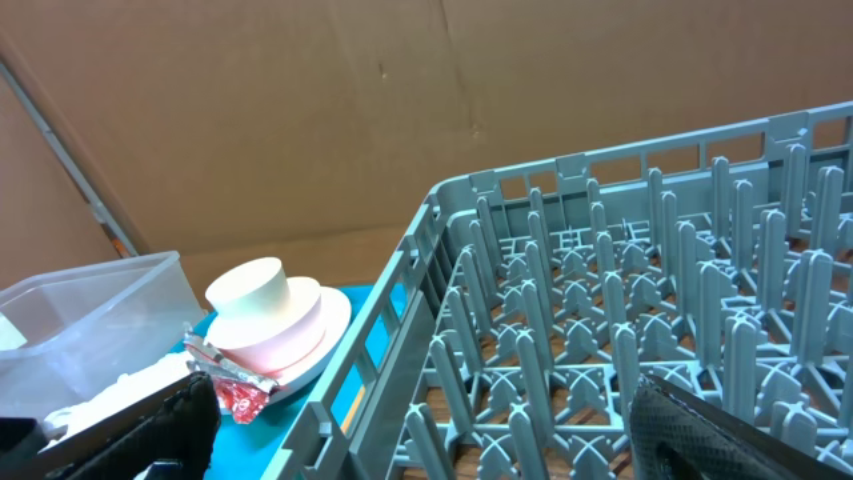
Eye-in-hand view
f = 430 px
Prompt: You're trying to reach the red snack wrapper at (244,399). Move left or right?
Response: I'm going with left.

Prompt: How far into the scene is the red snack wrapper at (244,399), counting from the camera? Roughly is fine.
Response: I'd say 14 inches.

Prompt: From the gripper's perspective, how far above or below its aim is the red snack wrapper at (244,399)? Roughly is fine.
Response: Looks like 8 inches down.

